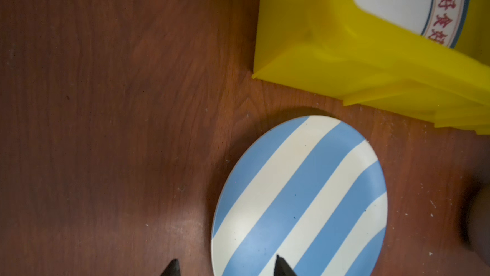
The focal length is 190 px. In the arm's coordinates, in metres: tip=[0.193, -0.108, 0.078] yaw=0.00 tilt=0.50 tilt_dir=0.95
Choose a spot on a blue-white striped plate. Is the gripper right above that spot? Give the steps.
Blue-white striped plate: pixel (298, 215)
Spot straight below the gripper: (201, 218)
Error right in the picture ≈ 0.098 m
Error up in the picture ≈ -0.007 m
Picture right, in the arm's axes = (cos(yaw), sin(yaw)) = (cos(0.00), sin(0.00)) = (1.000, 0.000)
Picture up, in the arm's axes = (-sin(yaw), cos(yaw)) = (0.000, 1.000)
Move = error right × picture right + error up × picture up = 0.098 × (1.000, 0.000) + (-0.007) × (0.000, 1.000) = (0.098, -0.007) m
Goal = tip + move = (0.193, -0.108) + (0.098, -0.007) = (0.291, -0.115) m
Distance to move = √(0.098² + (-0.007)²) = 0.098 m
Lined up (within 0.02 m)? 0.098 ≥ 0.02, so no
